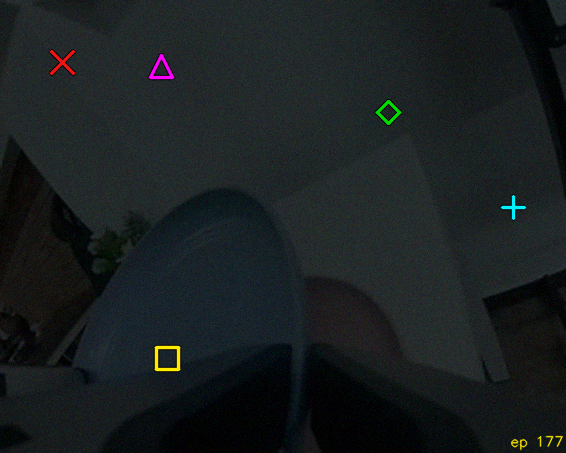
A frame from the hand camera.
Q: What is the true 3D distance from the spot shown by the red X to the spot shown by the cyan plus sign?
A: 44.2 inches
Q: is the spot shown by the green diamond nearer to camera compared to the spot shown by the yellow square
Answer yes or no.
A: No
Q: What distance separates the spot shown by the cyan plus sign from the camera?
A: 24.8 inches
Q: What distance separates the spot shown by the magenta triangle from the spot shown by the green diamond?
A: 22.0 inches
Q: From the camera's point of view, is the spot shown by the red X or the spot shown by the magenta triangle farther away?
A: The spot shown by the magenta triangle
